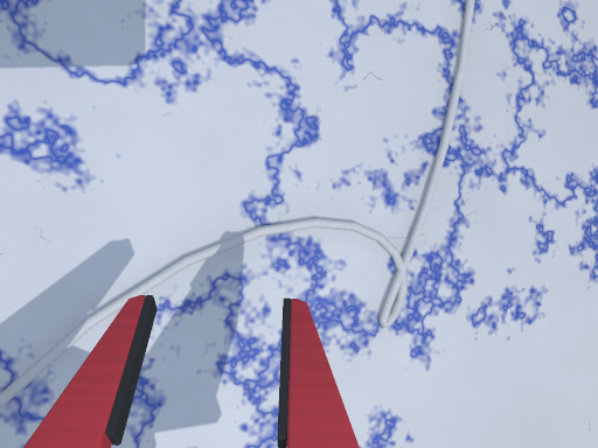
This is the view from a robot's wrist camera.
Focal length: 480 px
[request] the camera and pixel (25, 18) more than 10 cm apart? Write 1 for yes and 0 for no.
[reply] 1
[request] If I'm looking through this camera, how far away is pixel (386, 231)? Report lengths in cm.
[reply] roughly 18.5 cm
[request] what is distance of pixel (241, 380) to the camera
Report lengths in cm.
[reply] roughly 17.0 cm
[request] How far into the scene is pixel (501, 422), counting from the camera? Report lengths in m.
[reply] roughly 0.201 m
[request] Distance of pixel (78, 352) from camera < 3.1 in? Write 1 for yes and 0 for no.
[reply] 0
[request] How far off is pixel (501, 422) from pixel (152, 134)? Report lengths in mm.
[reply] roughly 179 mm
